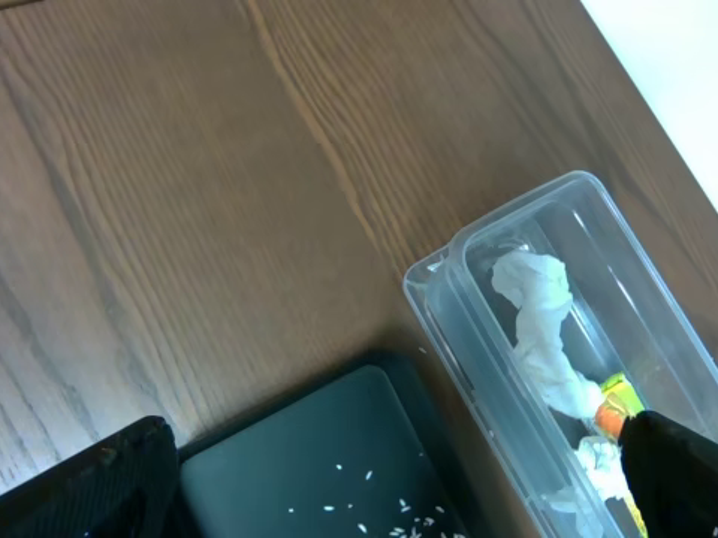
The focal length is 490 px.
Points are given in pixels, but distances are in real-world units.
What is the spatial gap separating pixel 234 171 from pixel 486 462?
0.305 meters

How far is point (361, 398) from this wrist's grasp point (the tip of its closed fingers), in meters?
0.277

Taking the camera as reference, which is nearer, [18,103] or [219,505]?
[219,505]

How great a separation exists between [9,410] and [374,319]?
0.249 meters

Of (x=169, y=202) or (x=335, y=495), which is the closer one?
(x=335, y=495)

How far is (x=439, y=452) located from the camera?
365 millimetres

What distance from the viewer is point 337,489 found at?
345mm

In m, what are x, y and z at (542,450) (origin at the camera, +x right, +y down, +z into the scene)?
(0.138, 0.137, 0.355)

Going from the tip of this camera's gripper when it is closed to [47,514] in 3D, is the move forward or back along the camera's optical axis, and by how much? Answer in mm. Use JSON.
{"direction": "back", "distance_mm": 25}

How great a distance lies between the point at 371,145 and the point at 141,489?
37.1 centimetres

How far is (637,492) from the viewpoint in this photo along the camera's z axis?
83 millimetres

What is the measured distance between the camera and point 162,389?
1.130 ft

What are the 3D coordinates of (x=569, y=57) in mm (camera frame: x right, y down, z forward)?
(225, -226, 501)

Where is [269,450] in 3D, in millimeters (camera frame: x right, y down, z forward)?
(-61, 127, 343)

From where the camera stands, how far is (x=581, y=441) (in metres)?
0.368

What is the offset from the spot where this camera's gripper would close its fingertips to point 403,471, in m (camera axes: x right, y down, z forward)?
(0.027, 0.116, 0.262)

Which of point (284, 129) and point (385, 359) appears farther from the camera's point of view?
point (284, 129)

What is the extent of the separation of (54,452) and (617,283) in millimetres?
441

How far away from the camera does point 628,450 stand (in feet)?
0.283

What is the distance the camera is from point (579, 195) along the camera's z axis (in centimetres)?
36.0

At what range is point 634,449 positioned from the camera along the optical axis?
8.4cm

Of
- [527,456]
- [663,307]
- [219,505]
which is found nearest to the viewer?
[219,505]

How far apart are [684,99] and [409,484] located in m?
0.461

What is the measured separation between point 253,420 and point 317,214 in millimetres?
165

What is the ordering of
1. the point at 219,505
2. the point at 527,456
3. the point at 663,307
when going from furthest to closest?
the point at 663,307 → the point at 527,456 → the point at 219,505

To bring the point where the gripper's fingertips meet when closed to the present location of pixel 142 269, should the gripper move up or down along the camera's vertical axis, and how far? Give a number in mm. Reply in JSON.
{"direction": "up", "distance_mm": 33}

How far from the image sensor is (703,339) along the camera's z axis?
441 millimetres
